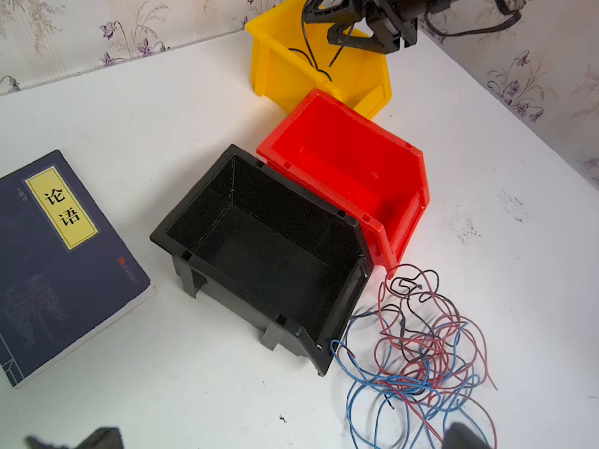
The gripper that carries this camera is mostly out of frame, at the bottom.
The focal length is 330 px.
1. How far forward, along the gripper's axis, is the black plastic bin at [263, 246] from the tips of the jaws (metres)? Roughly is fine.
Approx. 0.26 m.
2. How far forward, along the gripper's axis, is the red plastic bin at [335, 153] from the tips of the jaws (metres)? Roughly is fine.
Approx. 0.36 m.
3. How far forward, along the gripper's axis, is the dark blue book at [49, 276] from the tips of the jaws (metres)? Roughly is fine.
Approx. 0.20 m.
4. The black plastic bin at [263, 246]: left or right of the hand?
From what I can see, left.
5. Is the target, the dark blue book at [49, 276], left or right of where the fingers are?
From what I can see, left.
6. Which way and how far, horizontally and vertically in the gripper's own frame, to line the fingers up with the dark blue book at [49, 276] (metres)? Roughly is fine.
To center the dark blue book at [49, 276] on the tool axis, the gripper moves 0.21 m to the left and 0.07 m down.
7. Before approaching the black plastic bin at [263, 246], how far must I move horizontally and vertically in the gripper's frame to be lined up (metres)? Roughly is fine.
Go 0.02 m to the left and 0.07 m down.
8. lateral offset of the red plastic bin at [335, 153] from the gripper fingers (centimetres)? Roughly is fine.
Close to 7 cm to the right.
